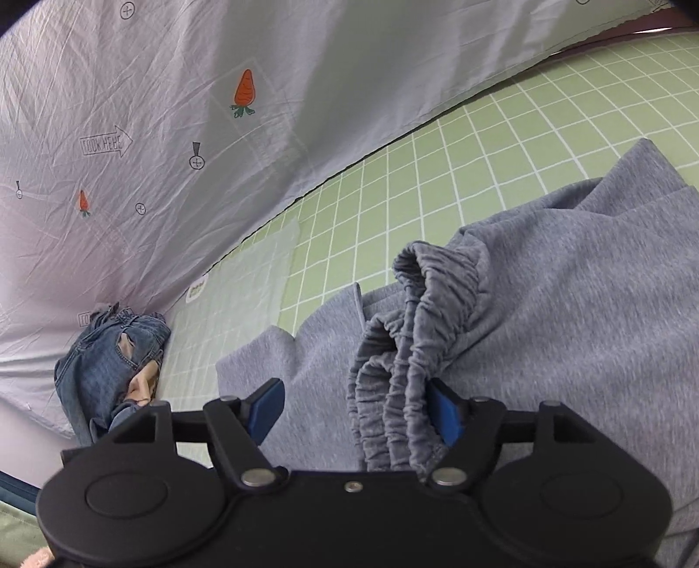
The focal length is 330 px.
What's the depth to the beige cloth near (142, 382) in millimeters?
Answer: 509 millimeters from the camera.
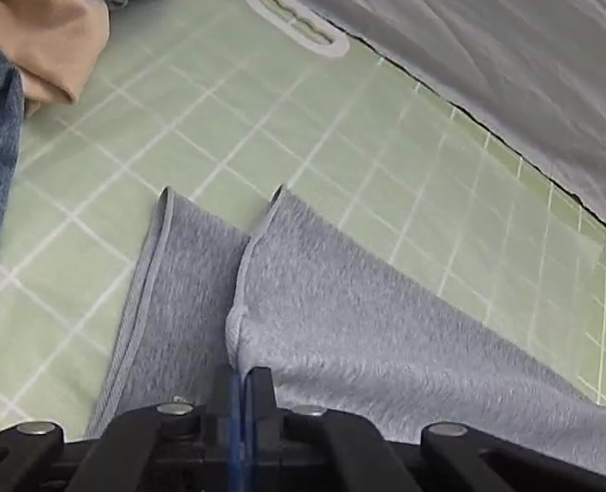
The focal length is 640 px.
What's the depth to the beige garment near (47, 34) in millimeters?
Answer: 308 millimeters from the camera.
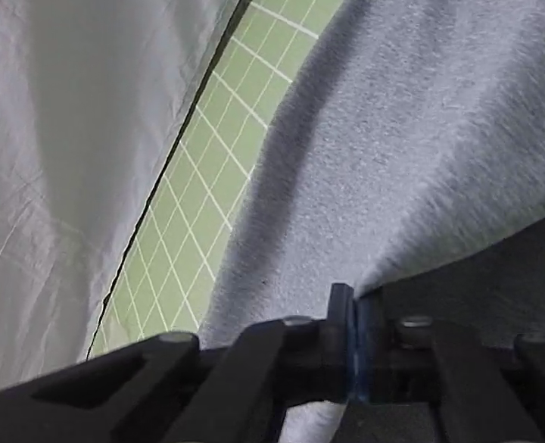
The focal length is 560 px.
What's the depth to the point at (185, 32) in millimeters?
Answer: 521 millimeters from the camera.
